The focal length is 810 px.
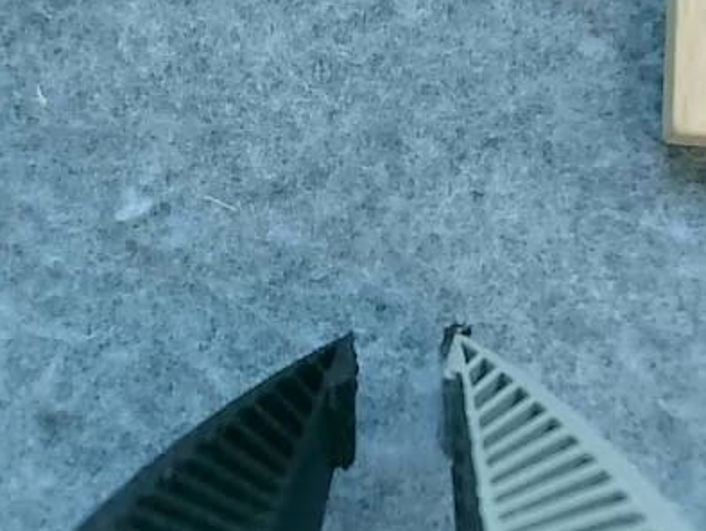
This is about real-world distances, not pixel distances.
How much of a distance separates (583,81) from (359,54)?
40 millimetres

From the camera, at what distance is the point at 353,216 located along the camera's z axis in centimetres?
14.5

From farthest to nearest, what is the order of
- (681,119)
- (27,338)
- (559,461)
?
(27,338), (681,119), (559,461)

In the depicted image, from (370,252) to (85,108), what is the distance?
0.06 metres

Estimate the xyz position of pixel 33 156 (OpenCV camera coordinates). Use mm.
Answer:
(-60, -20, 155)

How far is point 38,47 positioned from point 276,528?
0.349 ft

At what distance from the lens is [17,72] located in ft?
0.51

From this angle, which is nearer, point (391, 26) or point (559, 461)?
point (559, 461)

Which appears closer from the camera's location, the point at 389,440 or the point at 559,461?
the point at 559,461

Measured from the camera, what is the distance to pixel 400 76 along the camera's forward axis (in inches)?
5.70

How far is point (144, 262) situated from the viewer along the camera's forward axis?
151 millimetres

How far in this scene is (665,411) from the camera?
13.4 cm

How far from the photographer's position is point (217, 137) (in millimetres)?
150

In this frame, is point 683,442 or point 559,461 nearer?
point 559,461

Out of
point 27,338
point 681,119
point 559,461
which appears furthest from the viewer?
point 27,338

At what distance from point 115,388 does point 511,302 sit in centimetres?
7.3

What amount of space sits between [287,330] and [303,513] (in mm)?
42

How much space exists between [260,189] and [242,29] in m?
0.03

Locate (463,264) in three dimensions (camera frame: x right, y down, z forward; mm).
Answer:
(19, 0, 142)

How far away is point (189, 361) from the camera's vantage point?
149mm

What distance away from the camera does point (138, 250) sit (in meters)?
0.15

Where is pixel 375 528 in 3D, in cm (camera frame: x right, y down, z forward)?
(0.4, 4.6, 14.4)

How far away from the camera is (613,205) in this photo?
5.42 inches
